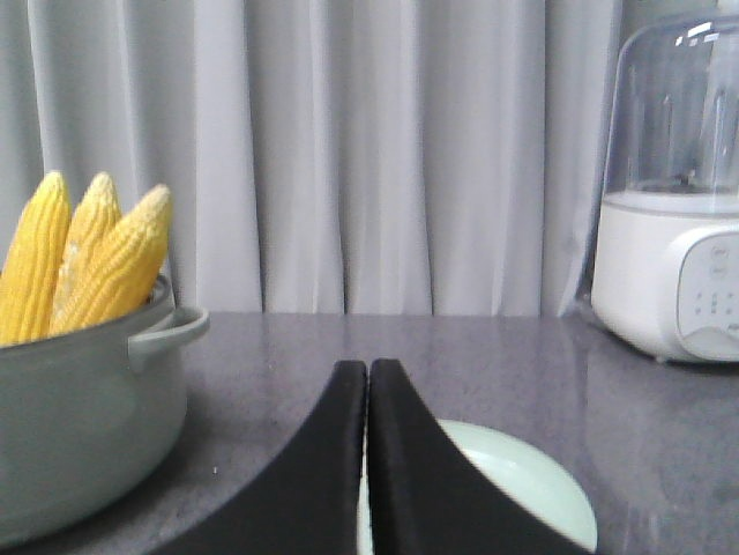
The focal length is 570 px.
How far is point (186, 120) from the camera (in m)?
0.81
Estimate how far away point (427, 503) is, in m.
0.07
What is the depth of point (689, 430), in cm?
50.1
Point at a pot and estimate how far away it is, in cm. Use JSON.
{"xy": [94, 398], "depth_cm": 36.1}
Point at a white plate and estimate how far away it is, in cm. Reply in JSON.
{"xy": [535, 480], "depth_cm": 39.2}
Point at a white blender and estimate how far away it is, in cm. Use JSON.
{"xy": [665, 278], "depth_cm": 60.3}
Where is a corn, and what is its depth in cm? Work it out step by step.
Pixel: (113, 286)
Edges: (93, 251), (151, 288)
Span in pixels = sqrt((151 - 93)**2 + (288 - 251)**2) = 69 px
Actual span ~ 4.8 cm
Distance = focal length * actual span / span in pixels = 570 * 4.8 / 69 = 39.7 cm
